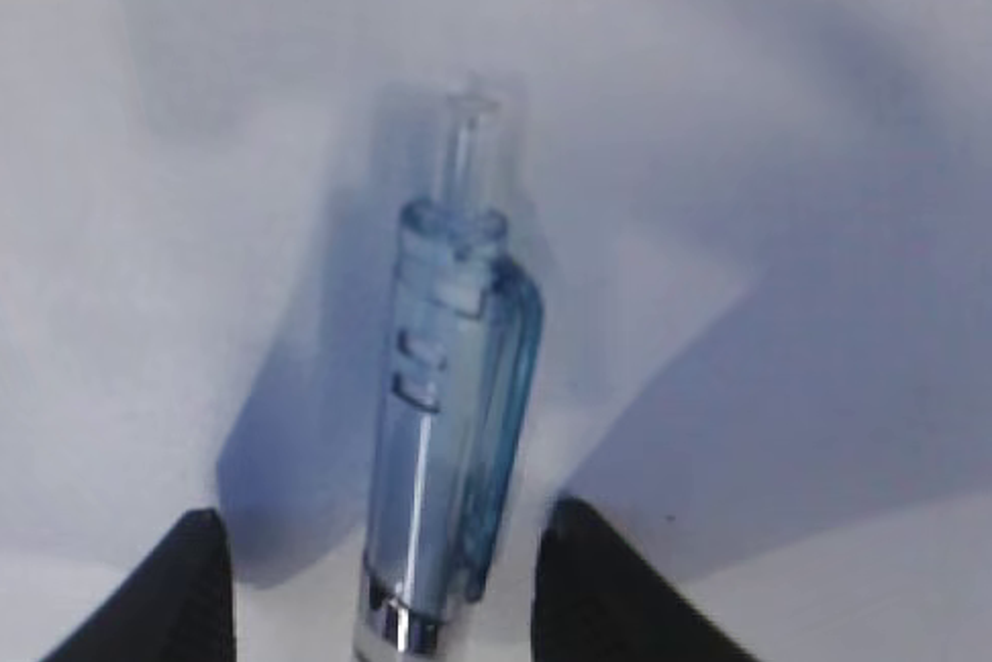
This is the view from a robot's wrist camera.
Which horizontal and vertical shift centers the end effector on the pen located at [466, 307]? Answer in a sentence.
Jog 0.009 metres to the right and 0.034 metres up.
